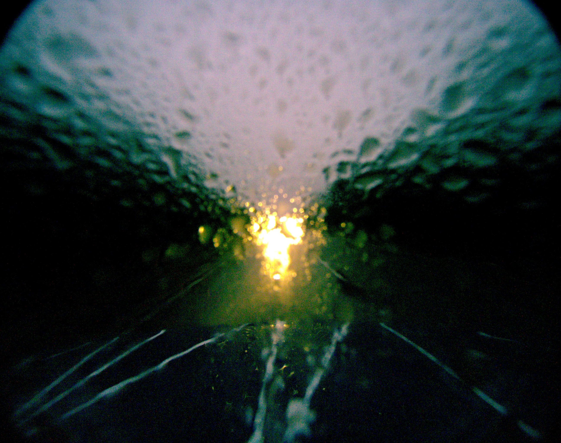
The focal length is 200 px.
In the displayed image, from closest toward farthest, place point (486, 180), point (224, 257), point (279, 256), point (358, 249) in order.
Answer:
point (279, 256) → point (224, 257) → point (358, 249) → point (486, 180)

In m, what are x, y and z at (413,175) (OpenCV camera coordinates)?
(11.56, -4.23, 17.28)

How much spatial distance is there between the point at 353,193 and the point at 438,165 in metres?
13.1

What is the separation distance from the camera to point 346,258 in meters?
8.55

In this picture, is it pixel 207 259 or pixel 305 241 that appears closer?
pixel 207 259

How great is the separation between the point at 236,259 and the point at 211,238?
12.4 metres

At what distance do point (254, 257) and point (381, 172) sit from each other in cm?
2034

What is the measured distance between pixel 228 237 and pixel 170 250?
16.7 meters

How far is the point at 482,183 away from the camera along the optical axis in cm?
979

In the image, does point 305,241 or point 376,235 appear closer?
point 305,241

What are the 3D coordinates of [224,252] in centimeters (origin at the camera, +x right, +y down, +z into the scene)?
(-323, 165, 1110)

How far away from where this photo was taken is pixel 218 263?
862 centimetres

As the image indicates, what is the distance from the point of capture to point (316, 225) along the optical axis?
170 feet

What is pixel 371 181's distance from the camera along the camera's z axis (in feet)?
77.5

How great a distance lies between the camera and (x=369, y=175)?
2398cm

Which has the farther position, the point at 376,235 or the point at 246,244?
the point at 376,235

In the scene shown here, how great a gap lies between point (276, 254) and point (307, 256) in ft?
4.78

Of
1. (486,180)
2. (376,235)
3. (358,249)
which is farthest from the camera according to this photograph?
(376,235)

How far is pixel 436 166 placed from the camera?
1431 centimetres

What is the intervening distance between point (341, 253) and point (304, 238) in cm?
911

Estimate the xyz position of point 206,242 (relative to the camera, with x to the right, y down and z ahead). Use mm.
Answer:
(-7287, 1845, 19207)

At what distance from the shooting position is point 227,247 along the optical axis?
44.9 ft

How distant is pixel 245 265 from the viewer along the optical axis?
7838mm
